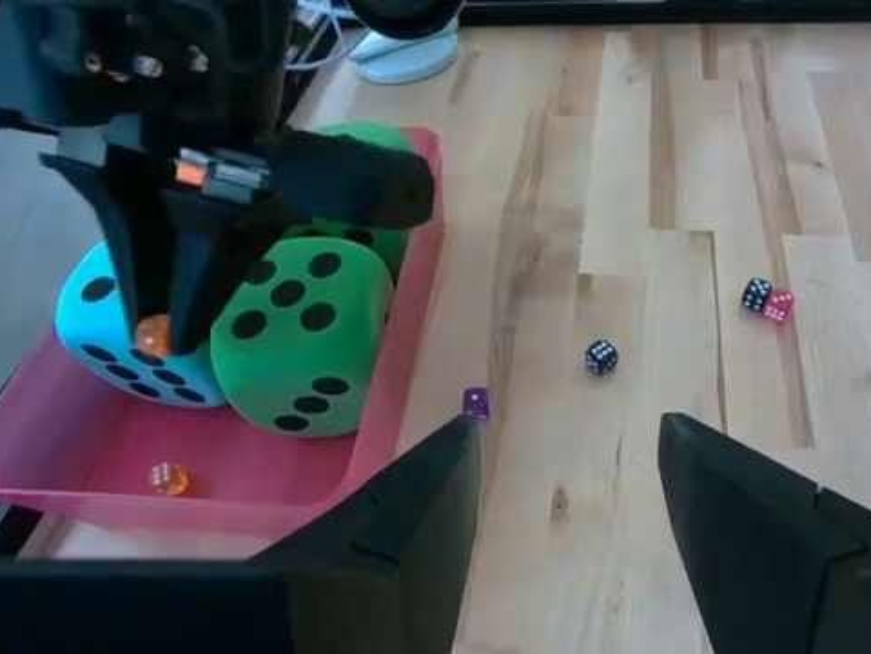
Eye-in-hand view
Q: Farther from the gripper's fingertips: the pink tray at (x=62, y=451) or the black die at (x=759, y=287)?
(a) the pink tray (b) the black die
A: (a)
Q: When the pink tray at (x=62, y=451) is moved to the small purple die at (x=476, y=393), does it go right or left in the photo?
(a) left (b) right
A: (b)
Q: For the small purple die at (x=476, y=393) to reach the black die at (x=759, y=287), which vertical direction in the image does it need to move?
(a) up (b) down
A: (a)
Q: Would the gripper's fingertips be short of the small purple die at (x=476, y=393) after a 50 centimetres push forward?
(a) Yes (b) No
A: (b)
